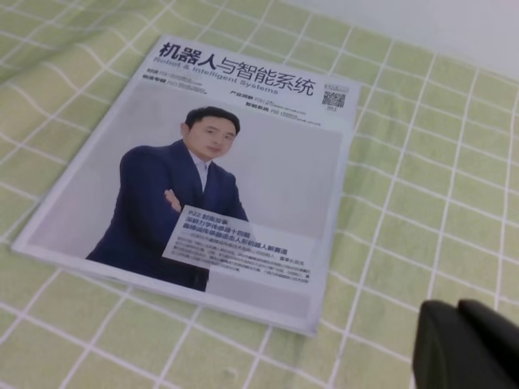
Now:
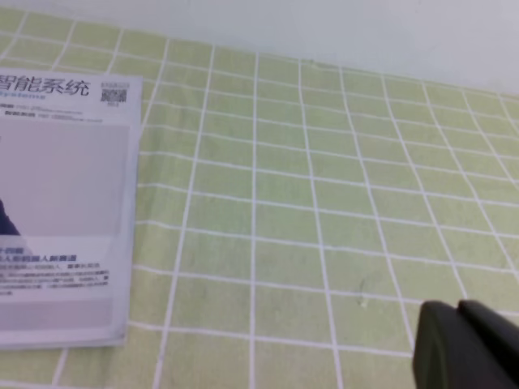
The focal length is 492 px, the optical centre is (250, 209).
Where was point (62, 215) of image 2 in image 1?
[279, 209]
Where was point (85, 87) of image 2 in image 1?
[311, 87]
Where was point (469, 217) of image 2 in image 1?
out of view
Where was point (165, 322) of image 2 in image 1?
[346, 327]
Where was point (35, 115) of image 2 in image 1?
[268, 110]
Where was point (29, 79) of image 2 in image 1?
[267, 71]
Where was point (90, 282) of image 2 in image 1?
[295, 277]
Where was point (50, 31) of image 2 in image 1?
[289, 20]
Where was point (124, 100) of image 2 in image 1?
[342, 105]
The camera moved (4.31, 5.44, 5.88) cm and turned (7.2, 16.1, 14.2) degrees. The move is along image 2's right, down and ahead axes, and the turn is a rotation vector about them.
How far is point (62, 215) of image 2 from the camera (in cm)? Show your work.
Match in image 1: (279, 209)
Lens distortion: small
Without the rotation = (279, 209) rotated by (-7.2, -16.1, -14.2) degrees = (147, 282)
Parallax in x = 147 - 62 = 85 px
Pixels from centre = 147 - 250 = -103 px
Depth = (focal length * move right - pixels from centre * move ahead) / parallax = (492 * 4.31 - (-103) * 5.88) / 85 = (2120.52 - (-605.64)) / 85 = 2726.16 / 85 = 32.1 cm
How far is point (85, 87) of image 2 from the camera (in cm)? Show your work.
Match in image 1: (311, 87)
Lens distortion: small
Without the rotation = (311, 87) rotated by (-7.2, -16.1, -14.2) degrees = (149, 156)
Parallax in y = 156 - 87 = 69 px
Pixels from centre = 156 - 209 = -53 px
Depth = (focal length * move down - pixels from centre * move ahead) / parallax = (492 * 5.44 - (-53) * 5.88) / 69 = (2676.48 - (-311.64)) / 69 = 2988.12 / 69 = 43.3 cm
